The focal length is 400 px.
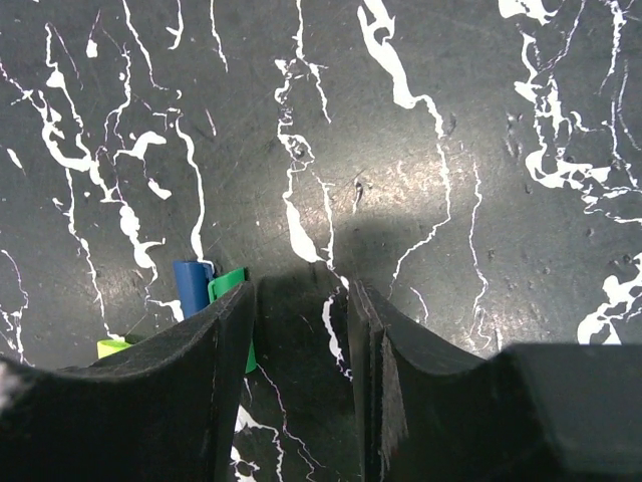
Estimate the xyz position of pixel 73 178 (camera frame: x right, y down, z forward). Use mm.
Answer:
(-109, -29, 171)

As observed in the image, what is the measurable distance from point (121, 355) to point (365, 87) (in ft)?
0.429

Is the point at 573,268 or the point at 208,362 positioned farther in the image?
the point at 573,268

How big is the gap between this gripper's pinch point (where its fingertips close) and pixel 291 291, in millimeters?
16

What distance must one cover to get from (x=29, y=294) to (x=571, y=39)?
0.821ft

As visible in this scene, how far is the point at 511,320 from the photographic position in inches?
6.15

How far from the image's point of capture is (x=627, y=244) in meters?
0.151

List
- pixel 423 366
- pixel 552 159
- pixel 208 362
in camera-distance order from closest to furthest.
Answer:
pixel 423 366, pixel 208 362, pixel 552 159

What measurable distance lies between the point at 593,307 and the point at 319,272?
10.9 cm

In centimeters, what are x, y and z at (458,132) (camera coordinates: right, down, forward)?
(5.4, -4.5, 15.6)

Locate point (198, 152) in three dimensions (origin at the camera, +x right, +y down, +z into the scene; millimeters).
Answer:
(-52, -39, 166)

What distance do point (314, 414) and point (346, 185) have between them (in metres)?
0.096

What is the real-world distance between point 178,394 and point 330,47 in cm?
14.2

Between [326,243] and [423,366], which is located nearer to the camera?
[423,366]

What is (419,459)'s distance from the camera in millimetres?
65

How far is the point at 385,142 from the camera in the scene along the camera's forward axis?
15.8 cm

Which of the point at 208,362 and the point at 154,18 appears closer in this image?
the point at 208,362

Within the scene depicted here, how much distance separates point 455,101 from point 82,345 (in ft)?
0.622

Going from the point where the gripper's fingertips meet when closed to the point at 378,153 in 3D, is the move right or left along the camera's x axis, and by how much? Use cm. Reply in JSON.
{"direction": "right", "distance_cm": 3.1}

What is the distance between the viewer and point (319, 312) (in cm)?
16.3

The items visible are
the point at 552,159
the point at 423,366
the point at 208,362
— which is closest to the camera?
the point at 423,366

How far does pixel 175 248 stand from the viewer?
0.551ft

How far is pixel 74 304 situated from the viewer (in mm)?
173

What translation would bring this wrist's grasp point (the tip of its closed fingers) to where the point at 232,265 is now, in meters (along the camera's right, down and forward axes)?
(-0.030, -0.008, 0.017)

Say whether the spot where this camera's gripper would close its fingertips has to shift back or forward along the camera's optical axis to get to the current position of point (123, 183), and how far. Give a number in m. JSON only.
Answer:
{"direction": "forward", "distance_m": 0.020}

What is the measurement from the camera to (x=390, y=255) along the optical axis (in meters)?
0.160

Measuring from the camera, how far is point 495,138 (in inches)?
6.08
